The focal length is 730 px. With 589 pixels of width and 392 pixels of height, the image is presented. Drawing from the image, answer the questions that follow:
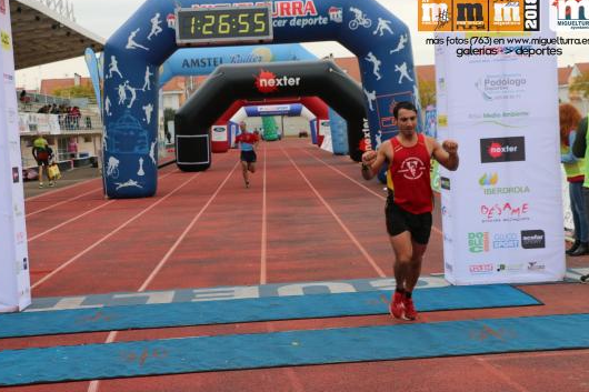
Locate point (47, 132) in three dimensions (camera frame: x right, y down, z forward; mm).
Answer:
(-10433, -2672, 30487)

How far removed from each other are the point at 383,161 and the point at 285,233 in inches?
227

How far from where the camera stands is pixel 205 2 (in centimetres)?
1712

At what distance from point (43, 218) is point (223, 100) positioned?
453 inches

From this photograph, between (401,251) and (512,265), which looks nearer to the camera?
(401,251)

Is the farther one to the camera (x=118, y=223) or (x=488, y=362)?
(x=118, y=223)

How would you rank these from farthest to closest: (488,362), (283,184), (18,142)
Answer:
(283,184)
(18,142)
(488,362)

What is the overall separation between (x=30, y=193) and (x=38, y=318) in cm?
1617

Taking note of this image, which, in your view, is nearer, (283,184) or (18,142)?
(18,142)

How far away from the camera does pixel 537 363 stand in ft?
16.7

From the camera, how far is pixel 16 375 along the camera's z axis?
524 centimetres

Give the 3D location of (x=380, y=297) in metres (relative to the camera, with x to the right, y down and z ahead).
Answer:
(0.84, 0.99, 7.13)

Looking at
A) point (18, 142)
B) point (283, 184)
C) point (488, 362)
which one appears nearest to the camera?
point (488, 362)

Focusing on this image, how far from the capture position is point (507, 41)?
7.45m

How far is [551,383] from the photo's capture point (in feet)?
15.4

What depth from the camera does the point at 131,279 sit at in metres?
8.64

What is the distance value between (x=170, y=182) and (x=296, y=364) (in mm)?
18962

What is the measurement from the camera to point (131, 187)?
714 inches

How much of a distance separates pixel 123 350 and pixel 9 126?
9.28ft

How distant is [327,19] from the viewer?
685 inches

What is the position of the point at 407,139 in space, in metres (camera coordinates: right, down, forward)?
(0.97, -0.49, 6.26)

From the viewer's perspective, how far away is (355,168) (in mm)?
27184

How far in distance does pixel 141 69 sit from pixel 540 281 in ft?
40.8
